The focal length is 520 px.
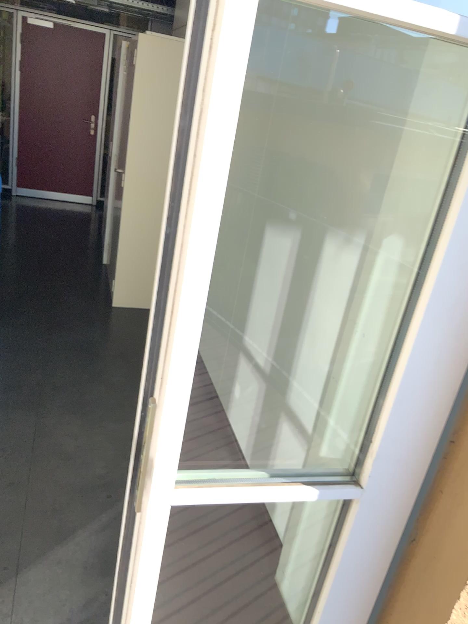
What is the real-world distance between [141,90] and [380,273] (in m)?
2.96

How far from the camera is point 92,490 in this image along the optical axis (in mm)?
2182

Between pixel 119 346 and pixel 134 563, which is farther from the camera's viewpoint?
pixel 119 346

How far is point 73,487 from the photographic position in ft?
7.14

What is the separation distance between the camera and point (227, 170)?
0.73 m

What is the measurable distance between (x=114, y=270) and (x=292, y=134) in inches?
90.0

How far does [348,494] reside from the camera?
101cm

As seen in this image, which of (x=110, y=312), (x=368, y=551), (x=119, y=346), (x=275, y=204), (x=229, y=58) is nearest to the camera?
(x=229, y=58)

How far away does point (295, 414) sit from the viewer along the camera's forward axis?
1.95 meters

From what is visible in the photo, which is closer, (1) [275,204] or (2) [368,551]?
(2) [368,551]

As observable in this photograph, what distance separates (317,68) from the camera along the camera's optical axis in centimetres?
201

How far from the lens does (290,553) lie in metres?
1.72

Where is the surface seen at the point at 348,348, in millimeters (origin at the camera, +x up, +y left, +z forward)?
(-115, -340, 1563)

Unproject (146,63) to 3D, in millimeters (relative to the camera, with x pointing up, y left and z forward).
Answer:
(1716, 618, 3633)

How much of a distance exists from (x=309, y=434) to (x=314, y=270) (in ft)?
1.91

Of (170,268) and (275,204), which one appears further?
(275,204)

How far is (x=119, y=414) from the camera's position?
2713 mm

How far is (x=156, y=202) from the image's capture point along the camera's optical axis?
367 centimetres

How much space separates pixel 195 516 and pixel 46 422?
107 cm

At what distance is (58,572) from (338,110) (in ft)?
6.10

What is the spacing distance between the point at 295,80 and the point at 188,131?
5.59 ft

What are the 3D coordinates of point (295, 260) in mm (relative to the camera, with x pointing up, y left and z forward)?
(195, -236, 2061)

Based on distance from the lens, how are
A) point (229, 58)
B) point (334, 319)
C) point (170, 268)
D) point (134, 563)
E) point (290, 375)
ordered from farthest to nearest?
point (290, 375) → point (334, 319) → point (134, 563) → point (170, 268) → point (229, 58)
